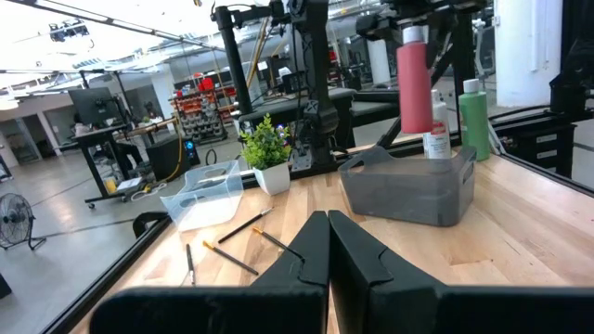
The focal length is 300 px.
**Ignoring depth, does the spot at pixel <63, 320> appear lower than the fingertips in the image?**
Yes.

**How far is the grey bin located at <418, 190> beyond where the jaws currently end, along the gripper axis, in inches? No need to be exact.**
12 in along the approach axis.

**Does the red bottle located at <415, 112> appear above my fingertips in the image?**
Yes.

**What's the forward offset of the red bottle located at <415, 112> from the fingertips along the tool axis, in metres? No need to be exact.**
About 0.38 m.

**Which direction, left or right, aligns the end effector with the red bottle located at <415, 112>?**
right

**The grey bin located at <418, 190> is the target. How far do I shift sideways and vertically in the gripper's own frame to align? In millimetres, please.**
To line the gripper up with the grey bin located at <418, 190> in its own frame, it should move 162 mm to the right and 123 mm down.

